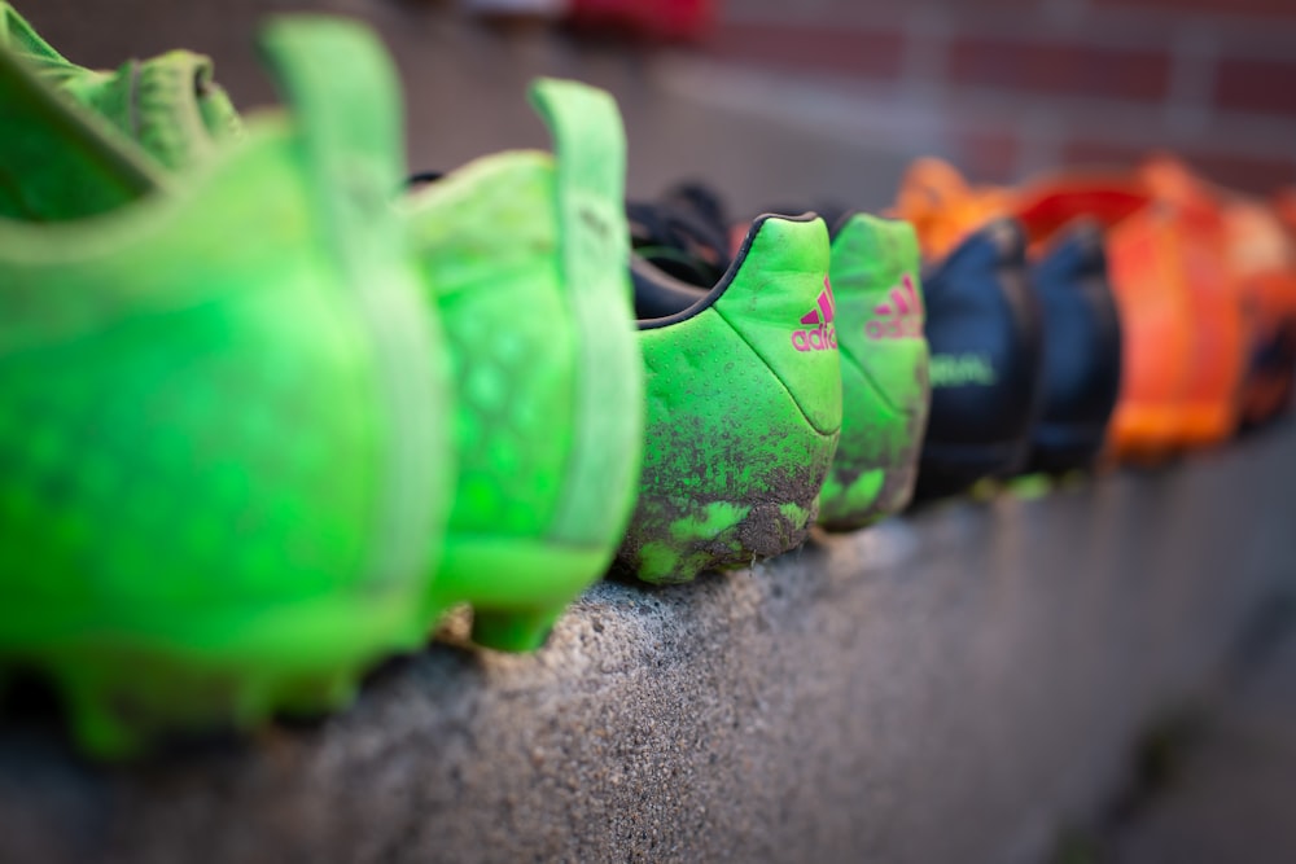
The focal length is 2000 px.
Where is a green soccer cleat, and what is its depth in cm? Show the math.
Position in the image: (538, 367)
Opposite edges: (526, 647), (546, 79)
Size in pixels = √((546 - 526)² + (647 - 79)²) = 568 px
Physical size ≈ 12.8 cm
Depth = focal length · physical size / size in pixels = 2000 · 12.8 / 568 = 45.1 cm
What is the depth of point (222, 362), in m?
0.416
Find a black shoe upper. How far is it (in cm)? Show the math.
Position in the image: (981, 362)
Opposite edges: (968, 486), (994, 222)
Size in pixels = √((994 - 968)² + (486 - 222)²) = 265 px
Physical size ≈ 8.9 cm
Depth = focal length · physical size / size in pixels = 2000 · 8.9 / 265 = 67.2 cm
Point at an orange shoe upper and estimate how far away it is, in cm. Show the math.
Position in the image: (1161, 299)
Opposite edges: (1120, 172), (1205, 442)
Size in pixels = √((1205 - 1120)² + (442 - 172)²) = 283 px
Physical size ≈ 12.0 cm
Depth = focal length · physical size / size in pixels = 2000 · 12.0 / 283 = 84.8 cm
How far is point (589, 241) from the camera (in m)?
0.459
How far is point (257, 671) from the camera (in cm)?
42.2
